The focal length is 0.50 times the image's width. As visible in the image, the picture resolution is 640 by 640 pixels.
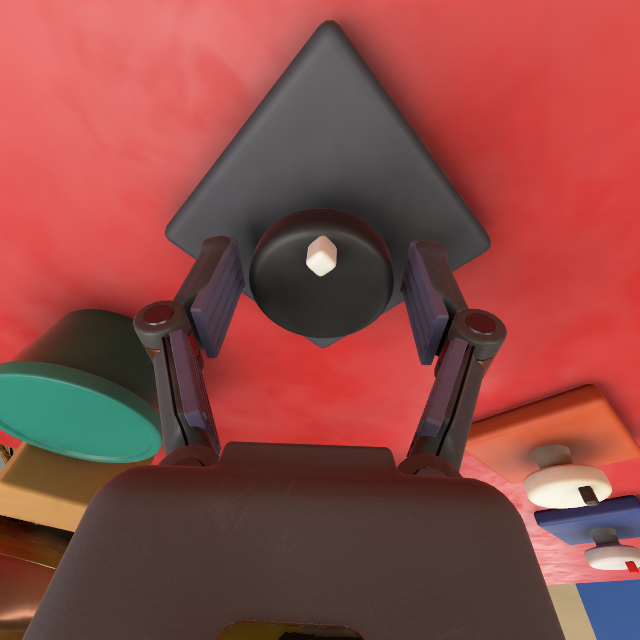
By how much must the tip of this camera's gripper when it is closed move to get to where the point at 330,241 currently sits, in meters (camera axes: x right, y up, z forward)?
(0.003, 0.009, -0.024)

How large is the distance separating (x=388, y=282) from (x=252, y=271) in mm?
50

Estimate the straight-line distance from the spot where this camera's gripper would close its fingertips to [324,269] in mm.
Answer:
28

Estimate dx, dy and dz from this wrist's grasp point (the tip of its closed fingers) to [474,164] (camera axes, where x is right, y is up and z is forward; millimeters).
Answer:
(65, 49, 7)

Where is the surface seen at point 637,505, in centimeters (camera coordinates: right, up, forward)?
(34.4, -20.1, 36.4)

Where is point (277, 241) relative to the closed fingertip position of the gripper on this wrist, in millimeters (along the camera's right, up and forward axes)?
(-15, 9, -21)

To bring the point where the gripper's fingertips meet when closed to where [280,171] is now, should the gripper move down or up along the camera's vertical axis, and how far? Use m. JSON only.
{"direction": "up", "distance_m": 0.041}

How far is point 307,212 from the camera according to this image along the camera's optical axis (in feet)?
0.381

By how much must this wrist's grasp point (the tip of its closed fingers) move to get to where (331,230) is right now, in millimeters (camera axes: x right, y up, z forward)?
(3, 12, -25)

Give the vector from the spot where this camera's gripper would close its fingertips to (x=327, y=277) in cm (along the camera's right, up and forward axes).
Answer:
(0.2, -0.2, -1.3)

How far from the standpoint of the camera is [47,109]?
13.7cm

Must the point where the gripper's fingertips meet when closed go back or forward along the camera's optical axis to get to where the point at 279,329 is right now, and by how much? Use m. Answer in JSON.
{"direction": "forward", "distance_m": 0.085}

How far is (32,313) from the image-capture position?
223 mm

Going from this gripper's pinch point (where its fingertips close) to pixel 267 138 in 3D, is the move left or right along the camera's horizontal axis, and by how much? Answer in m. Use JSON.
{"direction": "left", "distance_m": 0.020}

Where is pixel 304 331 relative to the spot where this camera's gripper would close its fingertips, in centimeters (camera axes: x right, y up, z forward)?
(-0.7, -2.2, 0.8)

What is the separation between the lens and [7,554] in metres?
0.426

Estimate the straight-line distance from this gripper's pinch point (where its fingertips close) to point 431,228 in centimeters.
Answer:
5.3

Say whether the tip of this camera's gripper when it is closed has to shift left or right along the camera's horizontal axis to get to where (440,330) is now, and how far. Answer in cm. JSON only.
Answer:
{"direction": "right", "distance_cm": 3.7}

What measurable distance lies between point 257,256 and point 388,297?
51 mm

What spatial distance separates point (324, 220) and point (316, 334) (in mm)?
51
